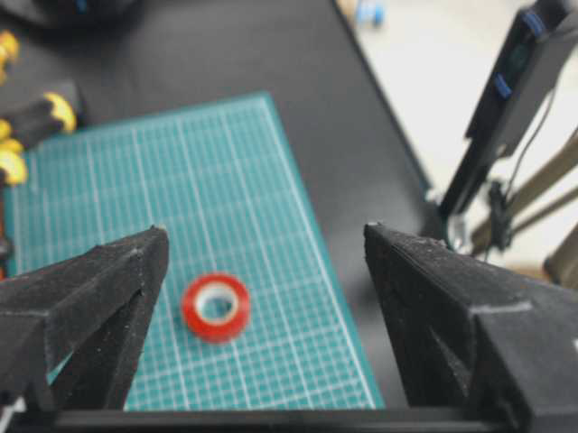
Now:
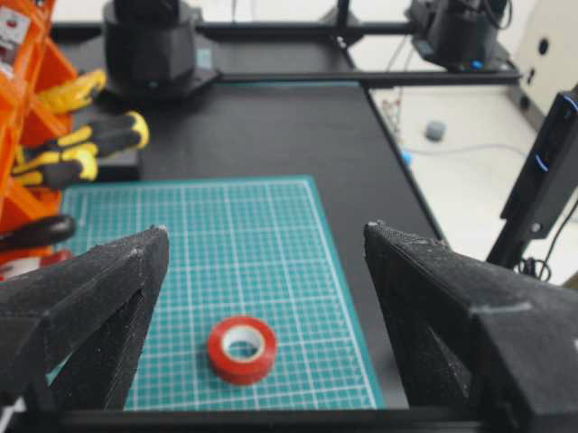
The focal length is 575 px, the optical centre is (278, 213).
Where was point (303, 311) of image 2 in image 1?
[274, 254]
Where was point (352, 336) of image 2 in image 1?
[324, 274]
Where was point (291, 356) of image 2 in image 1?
[266, 305]
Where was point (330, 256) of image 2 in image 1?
[296, 187]
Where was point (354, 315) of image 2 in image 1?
[325, 250]
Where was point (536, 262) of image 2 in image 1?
[504, 183]
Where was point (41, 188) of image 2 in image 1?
out of view
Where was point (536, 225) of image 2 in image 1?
[502, 146]
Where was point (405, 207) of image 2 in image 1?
[370, 116]
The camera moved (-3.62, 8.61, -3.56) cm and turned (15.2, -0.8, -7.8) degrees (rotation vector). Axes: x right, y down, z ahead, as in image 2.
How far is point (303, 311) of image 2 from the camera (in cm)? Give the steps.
Match in image 1: (274, 254)
Lens distortion: small
Corrected for the turn = (274, 254) rotated by (-15.2, 0.8, 7.8) degrees = (265, 413)
Disparity in y = 413 − 311 = 102 px
Pixels from centre = 413 − 213 = 200 px
Depth = (focal length × move down − pixels from centre × move ahead) ÷ disparity = (575 × 8.61 − 200 × (-3.56)) ÷ 102 = (4950.75 − (-712)) ÷ 102 = 5662.75 ÷ 102 = 55.5 cm
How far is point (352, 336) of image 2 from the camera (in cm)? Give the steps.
Match in image 1: (324, 274)
Lens distortion: small
Corrected for the turn = (324, 274) rotated by (-15.2, 0.8, 7.8) degrees = (315, 443)
Disparity in y = 443 − 336 = 107 px
Pixels from centre = 443 − 213 = 230 px
Depth = (focal length × move down − pixels from centre × move ahead) ÷ disparity = (575 × 8.61 − 230 × (-3.56)) ÷ 107 = (4950.75 − (-818.8)) ÷ 107 = 5769.55 ÷ 107 = 53.9 cm
